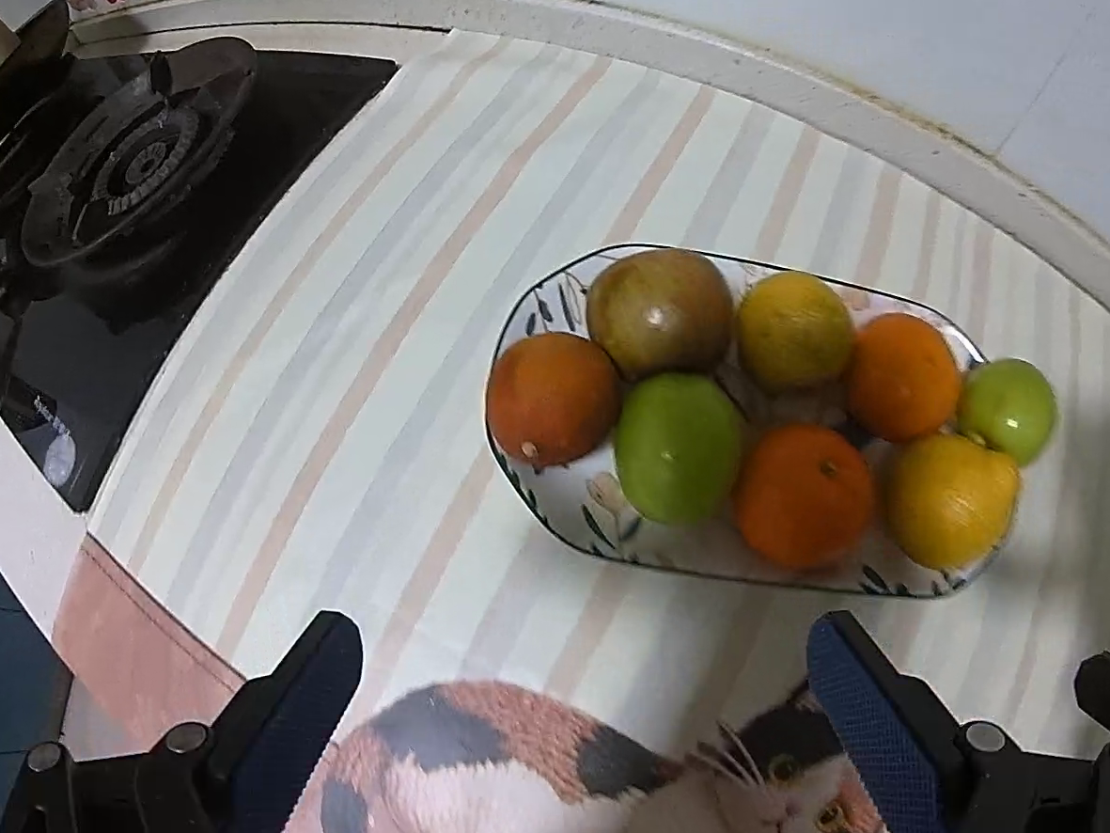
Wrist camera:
Please work out how wide the brownish fruit is.
2.5 inches
Estimate depth: the brownish fruit.
8.9 inches
When you look at this photo, can you tell me which of the two, the gas stove or the patterned plate, is positioned farther away from the camera that took it?
The gas stove
